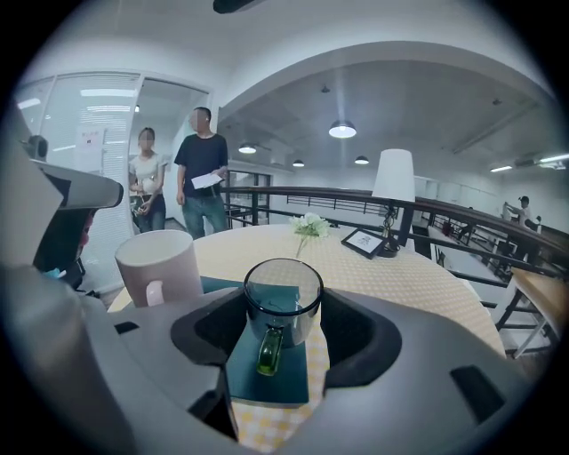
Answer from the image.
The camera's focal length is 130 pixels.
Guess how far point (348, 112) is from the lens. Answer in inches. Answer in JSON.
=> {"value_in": 102.1}
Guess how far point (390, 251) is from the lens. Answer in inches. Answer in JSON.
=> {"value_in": 16.2}
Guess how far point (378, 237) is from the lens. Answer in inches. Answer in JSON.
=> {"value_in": 17.7}
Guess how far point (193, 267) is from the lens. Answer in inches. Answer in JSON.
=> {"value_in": 4.6}
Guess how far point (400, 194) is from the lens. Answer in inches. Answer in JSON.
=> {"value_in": 13.8}
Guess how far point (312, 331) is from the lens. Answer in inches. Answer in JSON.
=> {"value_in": 7.0}
